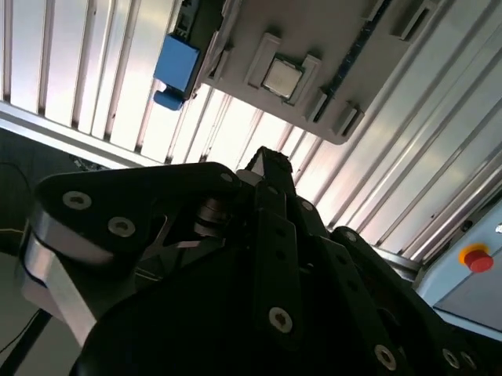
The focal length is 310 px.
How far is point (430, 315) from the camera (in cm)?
9.6
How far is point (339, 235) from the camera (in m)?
0.12
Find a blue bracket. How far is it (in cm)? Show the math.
Location: (178, 56)
Edges: (163, 105), (183, 42)
Span in the image = √((183 − 163)² + (105 − 42)²) = 66 px
Actual span ≈ 3.9 cm
Depth = focal length × actual span ÷ span in the image = 310 × 3.9 ÷ 66 = 18.3 cm
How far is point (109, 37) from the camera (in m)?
0.33
